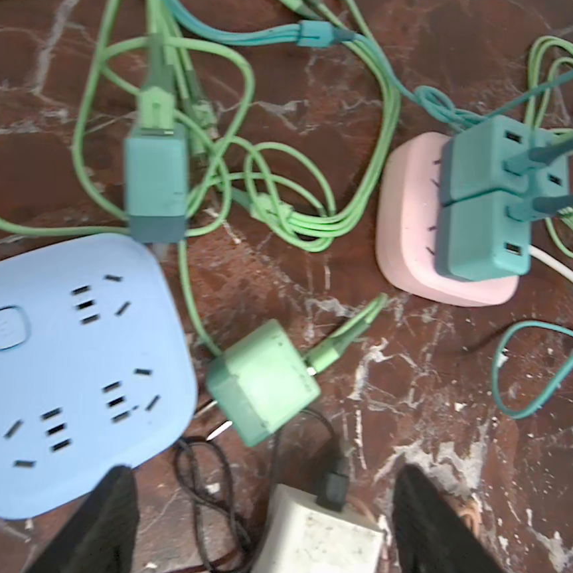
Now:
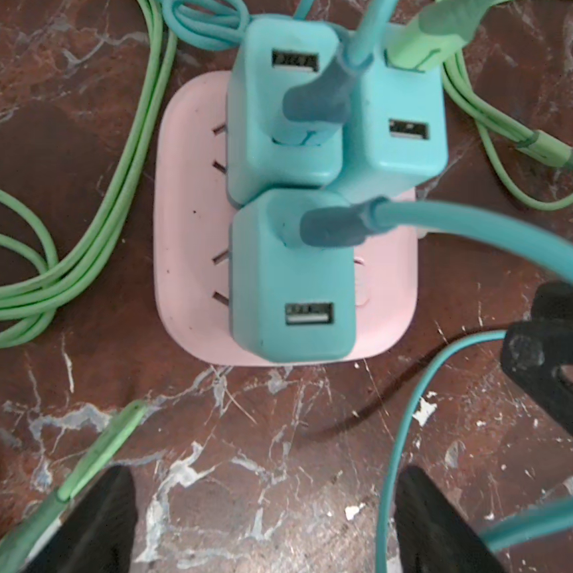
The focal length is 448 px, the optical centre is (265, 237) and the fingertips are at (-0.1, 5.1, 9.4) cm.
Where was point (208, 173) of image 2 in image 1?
[428, 184]
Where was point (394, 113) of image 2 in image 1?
[549, 171]
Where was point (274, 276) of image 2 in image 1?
[500, 228]
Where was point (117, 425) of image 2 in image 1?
[369, 305]
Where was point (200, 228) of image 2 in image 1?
[423, 211]
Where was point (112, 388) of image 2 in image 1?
[346, 293]
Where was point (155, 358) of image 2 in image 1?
[369, 282]
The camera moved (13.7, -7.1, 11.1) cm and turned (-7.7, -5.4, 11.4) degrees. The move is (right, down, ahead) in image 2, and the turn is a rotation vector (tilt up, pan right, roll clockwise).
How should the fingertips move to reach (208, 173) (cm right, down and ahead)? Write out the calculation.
Match in image 1: (428, 184)
Lens distortion: small
Without the rotation = (428, 184) rotated by (7.7, 5.4, -11.4) degrees = (462, 80)
Parallax in x = 462 - 208 = 254 px
Pixels from centre = 462 - 265 = 197 px
Depth = (focal length * move right - pixels from centre * move ahead) / parallax = (448 * 13.7 - 197 * 11.1) / 254 = (6137.6 - 2186.7) / 254 = 3950.9 / 254 = 15.6 cm
Right of the camera = (x - centre x) * depth / focal length = (208 - 265) * 15.6 / 448 = -2.0 cm
Down from the camera = (y - centre y) * depth / focal length = (173 - 237) * 15.6 / 448 = -2.2 cm
Offset = (right, down, depth) - fingertips = (-2.0, -2.2, 15.6) - (-0.1, 5.1, 9.4) = (-1.9, -7.3, 6.2) cm
Would closing now pinch that exact spot? no
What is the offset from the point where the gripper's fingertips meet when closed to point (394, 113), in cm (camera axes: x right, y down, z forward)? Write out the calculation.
Match in image 1: (549, 171)
Lens distortion: small
Without the rotation = (549, 171) rotated by (7.7, 5.4, -11.4) degrees = (598, 35)
Parallax in x = 598 - 394 = 204 px
Pixels from centre = 598 - 265 = 333 px
Depth = (focal length * move right - pixels from centre * move ahead) / parallax = (448 * 13.7 - 333 * 11.1) / 204 = (6137.6 - 3696.3) / 204 = 2441.3 / 204 = 12.0 cm
Right of the camera ≈ 3.4 cm
Down from the camera ≈ -3.1 cm
Offset = (right, down, depth) - fingertips = (3.4, -3.1, 12.0) - (-0.1, 5.1, 9.4) = (3.5, -8.2, 2.6) cm
Would closing now pinch that exact spot? no
